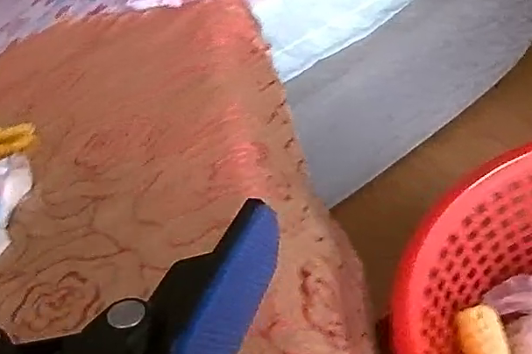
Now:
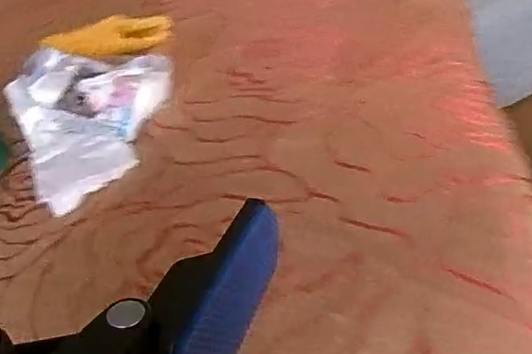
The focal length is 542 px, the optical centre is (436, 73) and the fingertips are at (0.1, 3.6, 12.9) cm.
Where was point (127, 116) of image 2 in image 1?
out of view
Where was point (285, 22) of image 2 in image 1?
[116, 115]
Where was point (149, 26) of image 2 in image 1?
[16, 133]
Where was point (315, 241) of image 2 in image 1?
[123, 285]
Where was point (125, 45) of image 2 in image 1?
out of view
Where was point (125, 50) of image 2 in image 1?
out of view
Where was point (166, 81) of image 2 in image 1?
[27, 176]
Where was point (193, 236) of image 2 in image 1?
[46, 291]
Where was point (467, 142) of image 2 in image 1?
[232, 192]
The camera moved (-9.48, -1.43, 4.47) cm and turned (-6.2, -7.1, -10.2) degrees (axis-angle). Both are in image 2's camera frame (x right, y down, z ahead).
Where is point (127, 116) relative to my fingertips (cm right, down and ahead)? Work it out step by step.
Match in image 1: out of view, so can't triangulate
Depth ≈ 25.0 cm
Right of the camera ≈ -16.2 cm
Down from the camera ≈ 2.3 cm
From the fingertips = (right, down, depth) - fingertips = (-16.2, 2.3, 25.0) - (0.1, 3.6, 12.9) = (-16.3, -1.3, 12.1) cm
Would the fingertips close on that exact spot? no
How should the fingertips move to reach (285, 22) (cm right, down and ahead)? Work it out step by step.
Match in image 1: (116, 115)
Lens distortion: too large to triangulate
Depth ≈ 32.8 cm
Right of the camera ≈ -9.4 cm
Down from the camera ≈ -3.2 cm
From the fingertips = (right, down, depth) - fingertips = (-9.4, -3.2, 32.8) - (0.1, 3.6, 12.9) = (-9.5, -6.8, 19.9) cm
Would the fingertips close on that exact spot? no
